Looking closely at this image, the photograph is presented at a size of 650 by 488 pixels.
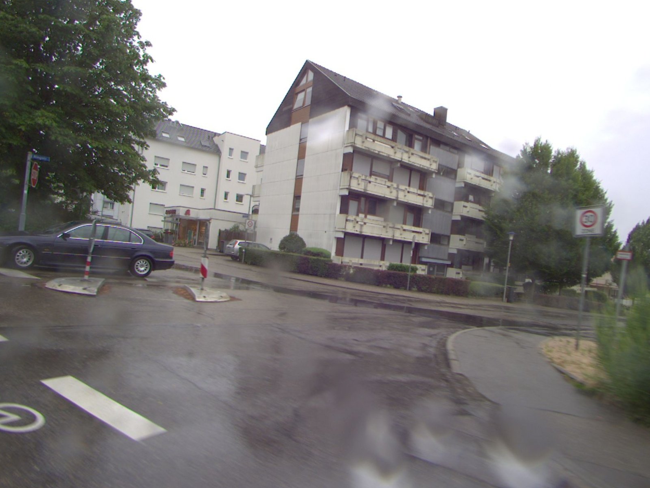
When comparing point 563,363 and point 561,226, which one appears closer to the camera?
point 563,363

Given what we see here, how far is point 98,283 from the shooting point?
873 centimetres

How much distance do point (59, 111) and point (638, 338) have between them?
19212 millimetres

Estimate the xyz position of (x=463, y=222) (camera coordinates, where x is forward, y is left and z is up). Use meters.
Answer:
(38.04, -13.38, 2.00)

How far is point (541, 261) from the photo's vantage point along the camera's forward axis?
91.0ft

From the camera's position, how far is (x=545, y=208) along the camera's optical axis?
2801 centimetres

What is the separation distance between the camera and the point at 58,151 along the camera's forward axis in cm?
1818

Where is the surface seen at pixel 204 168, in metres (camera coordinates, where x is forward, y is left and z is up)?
(55.28, 16.14, 9.71)

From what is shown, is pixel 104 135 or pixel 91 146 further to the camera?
pixel 104 135

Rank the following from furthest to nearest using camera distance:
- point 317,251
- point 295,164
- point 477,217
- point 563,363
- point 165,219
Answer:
point 165,219, point 477,217, point 295,164, point 317,251, point 563,363

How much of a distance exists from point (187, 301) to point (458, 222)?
95.6 feet

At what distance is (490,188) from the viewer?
3496 cm

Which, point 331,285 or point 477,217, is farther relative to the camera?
point 477,217

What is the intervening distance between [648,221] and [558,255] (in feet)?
94.1

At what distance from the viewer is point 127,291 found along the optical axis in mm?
9166

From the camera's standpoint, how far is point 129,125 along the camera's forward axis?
68.7 feet

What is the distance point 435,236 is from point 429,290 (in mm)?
14281

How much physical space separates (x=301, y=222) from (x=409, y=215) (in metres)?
8.42

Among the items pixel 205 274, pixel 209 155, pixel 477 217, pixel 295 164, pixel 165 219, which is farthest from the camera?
pixel 209 155

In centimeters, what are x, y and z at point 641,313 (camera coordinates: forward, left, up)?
(489, -403, -85)

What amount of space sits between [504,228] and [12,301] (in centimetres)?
2880

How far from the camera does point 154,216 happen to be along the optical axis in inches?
2050

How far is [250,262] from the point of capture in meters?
27.4
